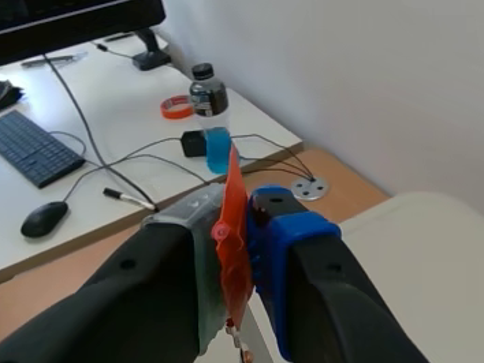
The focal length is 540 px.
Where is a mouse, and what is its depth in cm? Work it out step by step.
Pixel: (43, 220)
Opposite edges: (27, 236), (62, 202)
Size in the image = √((62 − 27)² + (236 − 202)²) = 49 px
True size ≈ 9.2 cm
Distance from the camera = focal length × true size / size in the image = 540 × 9.2 / 49 = 101.4 cm
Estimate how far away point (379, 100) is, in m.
0.919
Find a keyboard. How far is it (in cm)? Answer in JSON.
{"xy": [28, 148], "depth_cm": 124.4}
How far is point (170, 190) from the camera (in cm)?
106.5
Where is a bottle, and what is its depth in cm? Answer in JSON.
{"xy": [211, 104], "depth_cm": 100.7}
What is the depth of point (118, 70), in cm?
158.8
